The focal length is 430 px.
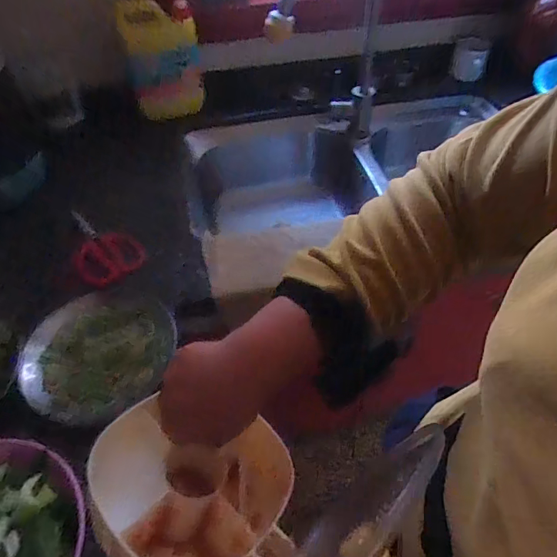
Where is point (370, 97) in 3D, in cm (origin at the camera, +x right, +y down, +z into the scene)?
(20.1, -39.5, 94.7)

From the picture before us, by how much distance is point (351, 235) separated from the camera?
32.0 cm

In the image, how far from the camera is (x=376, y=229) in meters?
0.32

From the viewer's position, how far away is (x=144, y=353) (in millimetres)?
569

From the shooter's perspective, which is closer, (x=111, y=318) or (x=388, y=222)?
(x=388, y=222)

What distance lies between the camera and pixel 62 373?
0.55 metres

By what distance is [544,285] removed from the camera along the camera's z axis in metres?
0.19

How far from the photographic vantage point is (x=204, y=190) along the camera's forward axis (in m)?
0.96

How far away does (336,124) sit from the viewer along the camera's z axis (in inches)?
39.22

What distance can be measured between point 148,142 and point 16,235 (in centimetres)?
41.3

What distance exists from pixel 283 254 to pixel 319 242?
0.07m

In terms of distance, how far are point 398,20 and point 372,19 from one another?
0.07m

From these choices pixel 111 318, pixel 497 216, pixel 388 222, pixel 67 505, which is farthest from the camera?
pixel 111 318

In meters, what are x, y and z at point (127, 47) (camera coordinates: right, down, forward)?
(-0.299, -0.457, 0.856)

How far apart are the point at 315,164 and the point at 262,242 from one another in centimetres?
49.5

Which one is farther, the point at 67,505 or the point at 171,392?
the point at 67,505

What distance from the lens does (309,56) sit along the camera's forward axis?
3.311 ft

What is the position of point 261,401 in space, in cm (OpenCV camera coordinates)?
(-1.3, 9.5, 33.6)

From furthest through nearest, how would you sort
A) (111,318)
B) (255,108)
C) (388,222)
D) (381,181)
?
(255,108) → (381,181) → (111,318) → (388,222)

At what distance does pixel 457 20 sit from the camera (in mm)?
999

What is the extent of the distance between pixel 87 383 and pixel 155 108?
644mm

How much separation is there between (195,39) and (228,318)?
0.56 m
